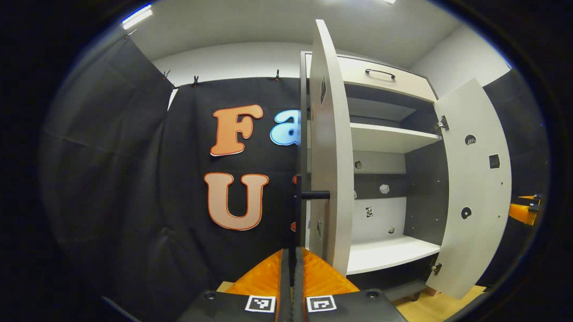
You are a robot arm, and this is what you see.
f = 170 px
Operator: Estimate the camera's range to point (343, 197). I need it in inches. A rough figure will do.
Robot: 4 inches
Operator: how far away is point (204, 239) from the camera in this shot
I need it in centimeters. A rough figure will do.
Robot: 35 centimeters
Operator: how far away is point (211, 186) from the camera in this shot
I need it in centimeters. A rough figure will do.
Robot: 37 centimeters
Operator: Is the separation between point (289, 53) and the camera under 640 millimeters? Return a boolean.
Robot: false
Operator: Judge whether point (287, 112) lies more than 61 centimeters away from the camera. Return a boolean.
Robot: false
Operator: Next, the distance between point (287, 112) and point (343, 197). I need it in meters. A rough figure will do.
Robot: 0.36 meters
